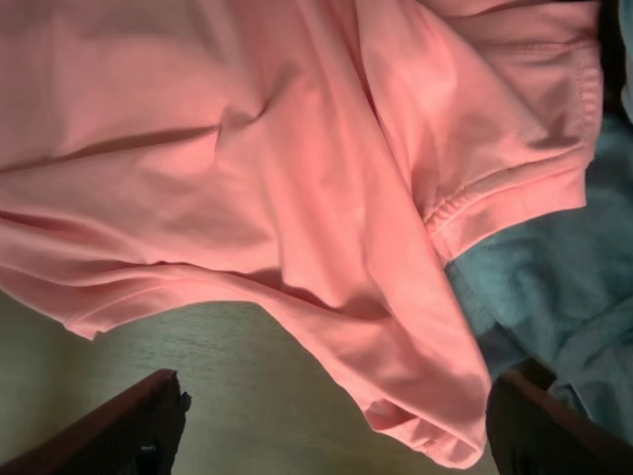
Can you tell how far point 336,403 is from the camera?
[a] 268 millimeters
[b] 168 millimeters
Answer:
a
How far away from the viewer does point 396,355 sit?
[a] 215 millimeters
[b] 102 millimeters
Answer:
a
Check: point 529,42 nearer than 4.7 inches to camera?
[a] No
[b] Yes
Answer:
a
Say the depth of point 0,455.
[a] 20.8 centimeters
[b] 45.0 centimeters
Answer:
b
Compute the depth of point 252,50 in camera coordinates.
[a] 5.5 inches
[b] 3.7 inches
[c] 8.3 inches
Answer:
c
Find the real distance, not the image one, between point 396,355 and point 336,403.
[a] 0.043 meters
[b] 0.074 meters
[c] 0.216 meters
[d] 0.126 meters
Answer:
b
